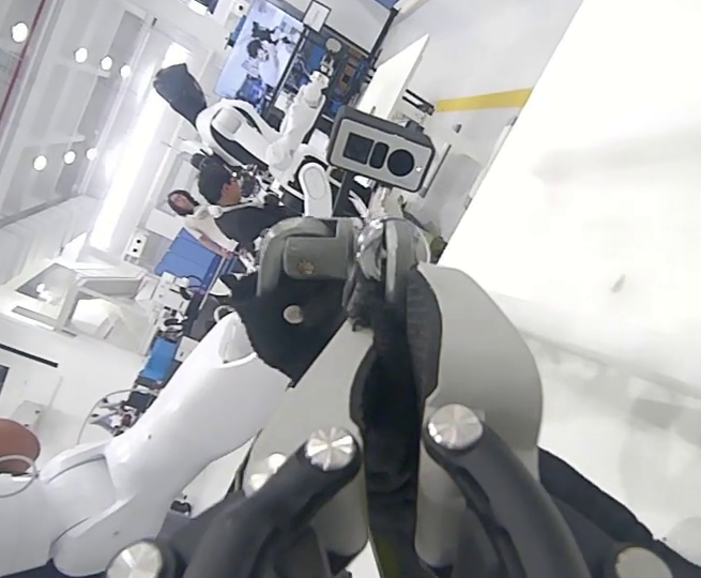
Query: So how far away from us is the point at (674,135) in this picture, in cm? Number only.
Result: 31.3
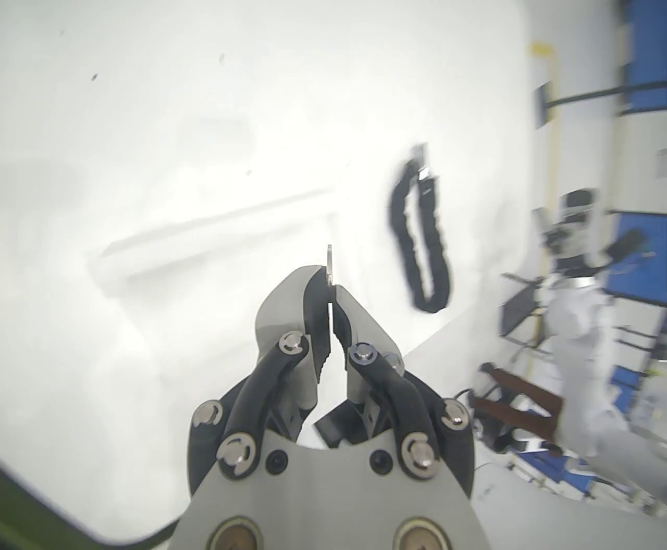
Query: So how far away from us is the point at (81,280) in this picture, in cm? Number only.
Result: 20.7
